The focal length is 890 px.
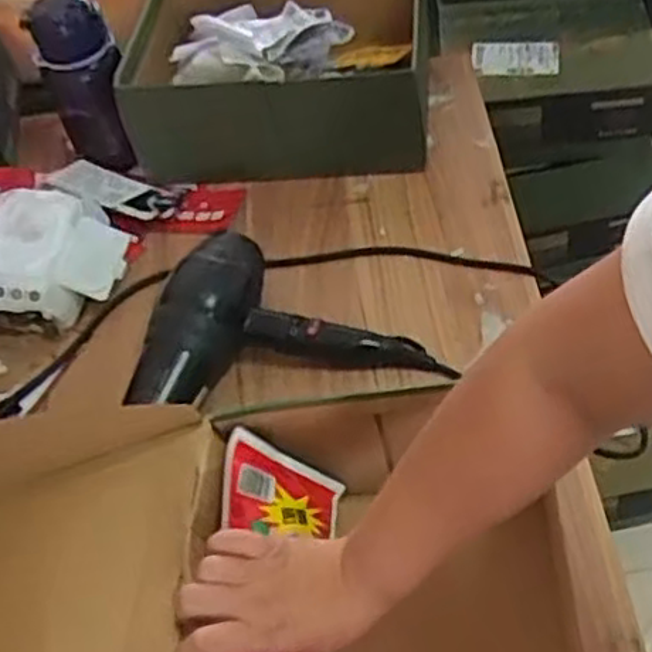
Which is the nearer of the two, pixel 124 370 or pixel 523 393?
pixel 523 393

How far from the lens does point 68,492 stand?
29.06 inches

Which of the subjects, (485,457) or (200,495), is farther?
(200,495)

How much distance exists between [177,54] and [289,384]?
414 millimetres

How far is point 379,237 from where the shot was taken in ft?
3.14

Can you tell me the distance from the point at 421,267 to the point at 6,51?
2.322 ft

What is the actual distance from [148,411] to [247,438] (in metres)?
0.07

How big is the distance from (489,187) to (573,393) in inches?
23.65

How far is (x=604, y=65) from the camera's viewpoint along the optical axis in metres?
1.31

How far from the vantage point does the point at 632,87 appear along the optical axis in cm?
130.1

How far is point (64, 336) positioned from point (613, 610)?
592 mm

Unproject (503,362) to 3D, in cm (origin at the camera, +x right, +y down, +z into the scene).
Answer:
(9.0, 1.8, 43.7)

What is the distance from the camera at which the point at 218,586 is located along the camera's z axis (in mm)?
564

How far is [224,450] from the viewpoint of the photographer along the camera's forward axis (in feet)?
2.23

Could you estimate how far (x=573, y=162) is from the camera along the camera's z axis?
4.417 feet

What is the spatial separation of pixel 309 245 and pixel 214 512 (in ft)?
1.25

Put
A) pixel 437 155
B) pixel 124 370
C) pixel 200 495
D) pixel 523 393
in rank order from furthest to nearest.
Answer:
pixel 437 155
pixel 124 370
pixel 200 495
pixel 523 393

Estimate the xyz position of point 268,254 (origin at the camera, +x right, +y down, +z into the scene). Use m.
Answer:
(-0.056, -0.075, 0.969)

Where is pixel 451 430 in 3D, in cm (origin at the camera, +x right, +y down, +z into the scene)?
(6.8, 5.6, 47.0)

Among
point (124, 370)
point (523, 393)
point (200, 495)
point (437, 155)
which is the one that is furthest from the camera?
point (437, 155)

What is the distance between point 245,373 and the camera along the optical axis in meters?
0.87

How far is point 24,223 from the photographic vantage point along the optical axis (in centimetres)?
92.8
